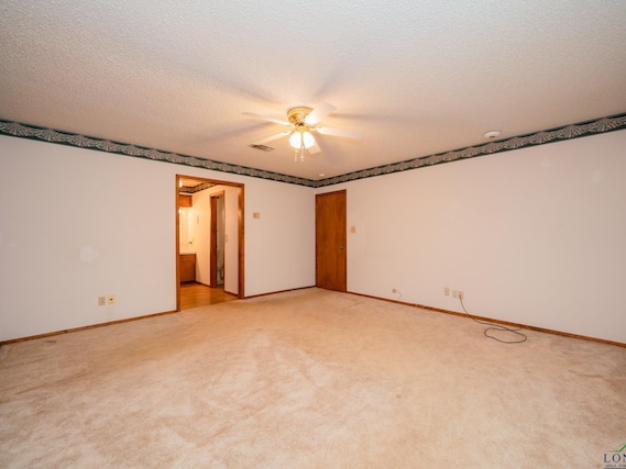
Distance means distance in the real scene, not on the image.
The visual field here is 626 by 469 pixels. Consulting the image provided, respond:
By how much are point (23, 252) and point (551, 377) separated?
5607mm

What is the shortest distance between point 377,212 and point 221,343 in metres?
3.49

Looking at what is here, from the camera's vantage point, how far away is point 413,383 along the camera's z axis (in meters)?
2.26

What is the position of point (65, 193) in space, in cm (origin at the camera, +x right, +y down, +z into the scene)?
(-310, -51, 369)

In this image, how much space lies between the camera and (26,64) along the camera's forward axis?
222 centimetres

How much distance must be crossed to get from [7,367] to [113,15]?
315cm

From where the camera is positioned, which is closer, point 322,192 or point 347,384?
point 347,384

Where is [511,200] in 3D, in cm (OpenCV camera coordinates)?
(268, -46, 365)

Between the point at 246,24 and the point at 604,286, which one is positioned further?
the point at 604,286

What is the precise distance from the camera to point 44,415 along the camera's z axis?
1.99 m

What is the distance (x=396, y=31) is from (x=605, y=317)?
3729 millimetres

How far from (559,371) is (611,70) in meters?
2.56

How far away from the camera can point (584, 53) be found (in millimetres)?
1935

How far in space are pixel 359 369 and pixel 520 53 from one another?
2817mm

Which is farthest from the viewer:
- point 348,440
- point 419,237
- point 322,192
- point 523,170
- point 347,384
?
point 322,192

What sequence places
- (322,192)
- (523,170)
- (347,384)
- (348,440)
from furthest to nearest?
1. (322,192)
2. (523,170)
3. (347,384)
4. (348,440)

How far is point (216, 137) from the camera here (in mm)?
3809

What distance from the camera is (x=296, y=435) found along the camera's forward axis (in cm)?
173

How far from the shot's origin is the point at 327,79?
232 cm

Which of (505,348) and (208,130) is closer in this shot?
(505,348)

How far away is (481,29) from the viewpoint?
174 cm

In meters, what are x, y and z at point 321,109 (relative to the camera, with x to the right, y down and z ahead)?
(0.08, -1.05, 2.36)

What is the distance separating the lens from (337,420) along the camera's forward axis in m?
1.85
